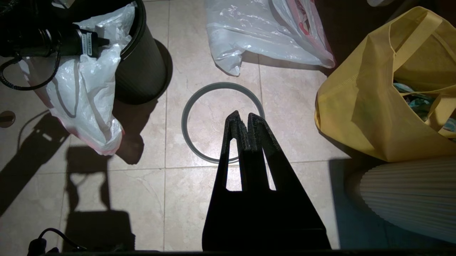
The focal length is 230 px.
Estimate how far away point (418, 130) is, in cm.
37.8
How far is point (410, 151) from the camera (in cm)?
44.8
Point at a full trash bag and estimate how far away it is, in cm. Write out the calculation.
Position in the image: (249, 36)
Edges: (208, 39), (324, 31)
Span in the image = sqrt((324 - 208)^2 + (39 - 31)^2) = 116 px
Real span ≈ 35.2 cm
Depth = focal length * real span / span in the image = 230 * 35.2 / 116 = 69.8 cm
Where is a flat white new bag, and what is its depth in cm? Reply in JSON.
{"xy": [92, 92], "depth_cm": 44.6}
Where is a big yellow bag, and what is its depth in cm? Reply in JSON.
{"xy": [363, 96], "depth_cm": 51.1}
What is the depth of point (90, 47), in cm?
41.4
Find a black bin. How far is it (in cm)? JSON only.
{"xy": [142, 67], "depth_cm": 56.0}
